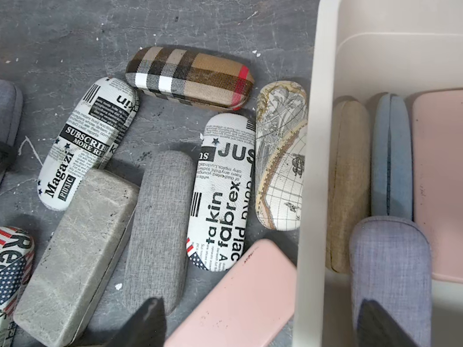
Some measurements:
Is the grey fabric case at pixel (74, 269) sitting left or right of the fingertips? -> Left.
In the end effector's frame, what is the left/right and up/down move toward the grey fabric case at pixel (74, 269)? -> Left 193 millimetres, down 149 millimetres.
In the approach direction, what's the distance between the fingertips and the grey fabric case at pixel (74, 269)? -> 148 millimetres.
